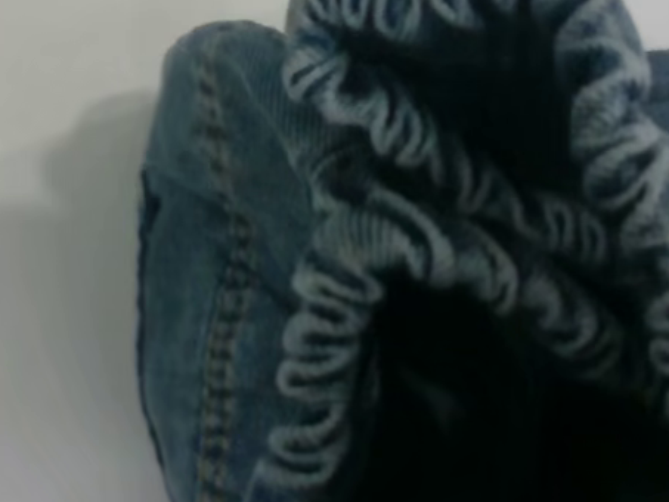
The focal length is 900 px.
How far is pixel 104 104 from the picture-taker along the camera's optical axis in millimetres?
314

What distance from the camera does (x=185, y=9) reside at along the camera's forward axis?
1.068ft

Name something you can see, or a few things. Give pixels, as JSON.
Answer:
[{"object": "ruched waistband", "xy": [480, 163]}]

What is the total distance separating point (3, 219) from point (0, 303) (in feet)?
0.093

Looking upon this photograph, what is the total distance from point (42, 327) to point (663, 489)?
0.804ft

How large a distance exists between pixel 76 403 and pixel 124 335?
27mm

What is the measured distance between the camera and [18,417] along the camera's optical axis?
0.972 ft

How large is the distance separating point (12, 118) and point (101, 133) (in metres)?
0.030

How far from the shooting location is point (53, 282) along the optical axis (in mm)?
307

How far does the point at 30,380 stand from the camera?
0.983 ft

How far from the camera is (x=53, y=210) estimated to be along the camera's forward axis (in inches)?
12.08

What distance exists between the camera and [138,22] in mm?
322

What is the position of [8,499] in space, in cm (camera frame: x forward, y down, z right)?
(29.1, 8.0, -10.5)

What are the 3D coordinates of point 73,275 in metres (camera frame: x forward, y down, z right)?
(0.309, 0.008, -0.090)

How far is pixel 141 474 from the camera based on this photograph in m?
0.306
